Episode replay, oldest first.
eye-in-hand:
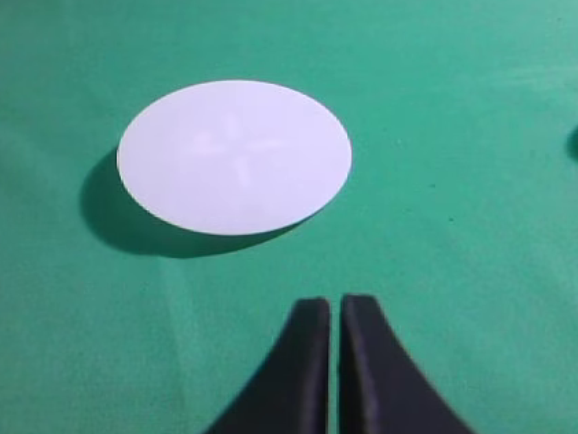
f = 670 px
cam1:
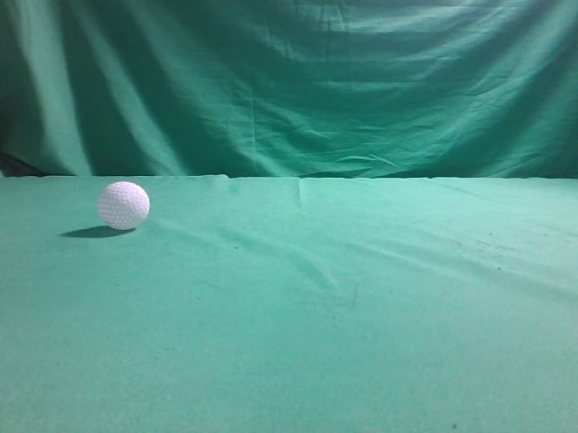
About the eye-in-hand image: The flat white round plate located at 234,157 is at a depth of 34 cm.
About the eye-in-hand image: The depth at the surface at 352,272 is 29 cm.
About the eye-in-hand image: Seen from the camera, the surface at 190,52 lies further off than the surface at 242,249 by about 13 cm.
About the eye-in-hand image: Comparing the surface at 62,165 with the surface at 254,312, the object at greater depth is the surface at 62,165.
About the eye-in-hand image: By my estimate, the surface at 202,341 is 27 cm from the camera.
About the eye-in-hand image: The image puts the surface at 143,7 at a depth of 49 cm.
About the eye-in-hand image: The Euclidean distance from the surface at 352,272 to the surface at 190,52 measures 22 cm.
